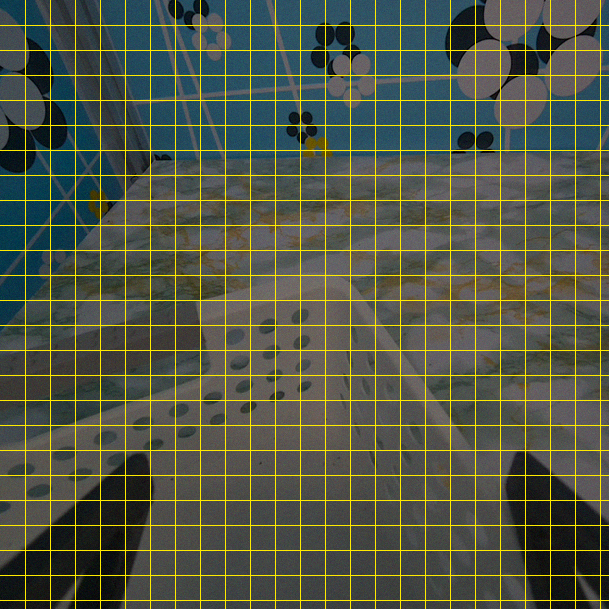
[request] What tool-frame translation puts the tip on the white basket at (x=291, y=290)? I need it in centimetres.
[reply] left 1.3, up 0.7, forward 7.8
